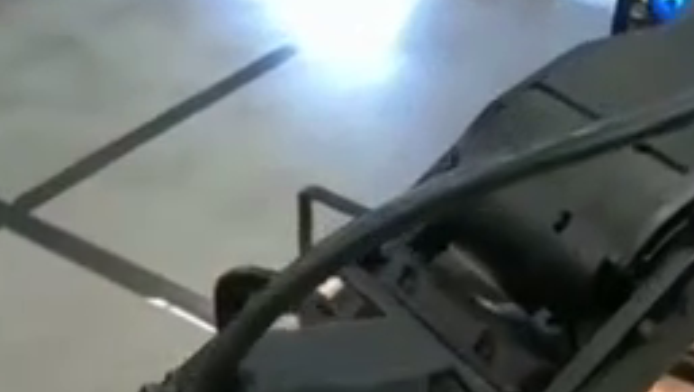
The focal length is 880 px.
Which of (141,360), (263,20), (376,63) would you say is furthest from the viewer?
(263,20)

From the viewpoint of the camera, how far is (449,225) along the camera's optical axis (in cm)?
23.2

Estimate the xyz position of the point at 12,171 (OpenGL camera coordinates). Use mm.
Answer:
(-837, 51, -2376)

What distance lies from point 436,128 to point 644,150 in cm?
236.2

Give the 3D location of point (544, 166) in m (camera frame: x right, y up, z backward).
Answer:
(0.048, 0.007, -0.210)

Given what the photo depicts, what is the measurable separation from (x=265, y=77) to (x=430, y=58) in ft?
1.771

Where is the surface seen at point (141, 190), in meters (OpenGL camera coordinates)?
(-0.505, 0.005, -2.305)

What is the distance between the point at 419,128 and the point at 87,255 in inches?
38.94

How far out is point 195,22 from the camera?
3.115 metres

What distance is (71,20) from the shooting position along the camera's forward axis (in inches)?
123.07

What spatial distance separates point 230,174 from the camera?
2366 millimetres

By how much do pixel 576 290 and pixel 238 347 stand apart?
8.0 cm

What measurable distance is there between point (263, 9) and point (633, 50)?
120.92 inches

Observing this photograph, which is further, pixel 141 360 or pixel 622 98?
pixel 141 360

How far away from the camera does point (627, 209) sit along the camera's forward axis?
0.665 feet

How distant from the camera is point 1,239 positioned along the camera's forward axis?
2139 millimetres

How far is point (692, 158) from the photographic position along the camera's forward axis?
207 mm

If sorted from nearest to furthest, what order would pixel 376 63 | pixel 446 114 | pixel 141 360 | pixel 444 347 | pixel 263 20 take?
pixel 444 347
pixel 141 360
pixel 446 114
pixel 376 63
pixel 263 20

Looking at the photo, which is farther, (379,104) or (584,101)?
(379,104)

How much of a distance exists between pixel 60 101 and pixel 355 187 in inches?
36.90

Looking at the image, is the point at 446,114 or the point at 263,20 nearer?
the point at 446,114

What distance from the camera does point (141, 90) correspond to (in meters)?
2.734

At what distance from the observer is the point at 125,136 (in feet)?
8.259
